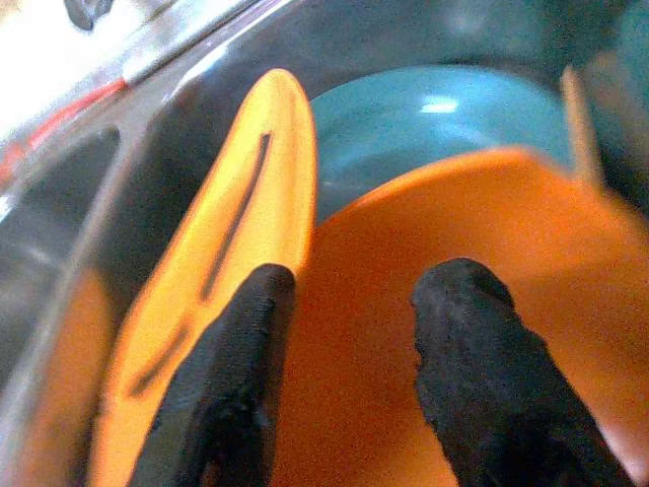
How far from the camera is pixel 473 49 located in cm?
28.9

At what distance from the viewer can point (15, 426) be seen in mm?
242

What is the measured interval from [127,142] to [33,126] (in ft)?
0.934

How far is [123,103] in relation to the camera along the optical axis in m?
0.442

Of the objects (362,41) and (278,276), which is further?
(362,41)

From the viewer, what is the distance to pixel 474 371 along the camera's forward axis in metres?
0.066

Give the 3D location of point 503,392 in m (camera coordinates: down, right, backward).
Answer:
(0.023, 0.027, -0.060)

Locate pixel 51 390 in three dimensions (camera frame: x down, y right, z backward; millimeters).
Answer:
(95, -174, -259)

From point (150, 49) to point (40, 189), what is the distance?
0.250 m

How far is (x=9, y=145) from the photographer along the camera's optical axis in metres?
0.598

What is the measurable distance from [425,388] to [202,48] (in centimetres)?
39.1

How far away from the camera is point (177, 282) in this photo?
242 millimetres

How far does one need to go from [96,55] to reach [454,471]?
1.837 feet

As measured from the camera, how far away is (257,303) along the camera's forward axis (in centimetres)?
7.8

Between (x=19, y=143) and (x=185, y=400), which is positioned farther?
(x=19, y=143)

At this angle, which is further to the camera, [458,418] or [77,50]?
[77,50]

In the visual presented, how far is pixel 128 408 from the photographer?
0.700 feet

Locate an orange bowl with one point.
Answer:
[365, 315]
